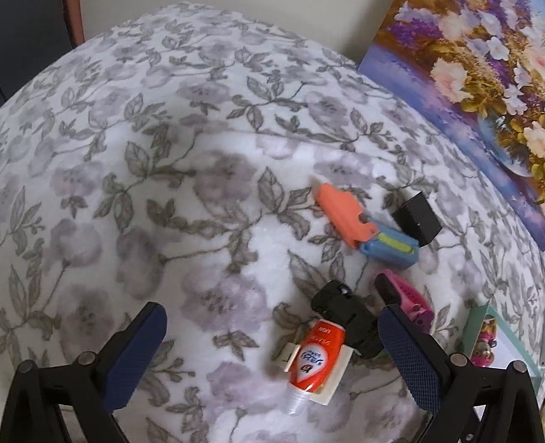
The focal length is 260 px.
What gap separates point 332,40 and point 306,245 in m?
0.450

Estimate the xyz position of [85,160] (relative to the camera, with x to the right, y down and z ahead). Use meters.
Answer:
(-0.209, -0.070, 0.225)

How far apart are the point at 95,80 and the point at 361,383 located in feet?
1.711

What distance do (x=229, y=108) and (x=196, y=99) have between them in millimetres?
46

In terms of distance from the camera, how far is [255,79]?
1.062 ft

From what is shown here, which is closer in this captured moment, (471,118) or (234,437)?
(234,437)

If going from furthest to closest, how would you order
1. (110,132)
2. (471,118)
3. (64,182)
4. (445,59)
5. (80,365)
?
(471,118) > (445,59) > (110,132) > (64,182) > (80,365)

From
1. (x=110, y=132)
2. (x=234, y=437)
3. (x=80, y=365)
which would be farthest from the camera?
(x=110, y=132)

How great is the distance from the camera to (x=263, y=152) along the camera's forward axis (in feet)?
0.873

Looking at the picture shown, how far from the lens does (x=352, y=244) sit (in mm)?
238

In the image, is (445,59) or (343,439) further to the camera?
(445,59)

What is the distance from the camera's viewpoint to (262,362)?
18.5 centimetres

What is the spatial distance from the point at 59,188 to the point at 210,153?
0.583ft

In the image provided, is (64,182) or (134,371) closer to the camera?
(134,371)

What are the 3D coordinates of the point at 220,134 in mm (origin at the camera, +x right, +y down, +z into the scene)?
(-54, -92, 256)

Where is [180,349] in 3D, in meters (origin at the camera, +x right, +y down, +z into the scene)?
(-0.074, 0.102, 0.176)

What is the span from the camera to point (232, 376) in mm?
176

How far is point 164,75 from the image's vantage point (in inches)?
11.82

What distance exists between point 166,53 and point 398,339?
46.1cm

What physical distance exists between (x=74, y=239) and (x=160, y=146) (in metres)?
0.133

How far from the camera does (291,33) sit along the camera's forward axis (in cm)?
41.7

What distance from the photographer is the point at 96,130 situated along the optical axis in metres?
0.242

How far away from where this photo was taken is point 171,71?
0.305 metres
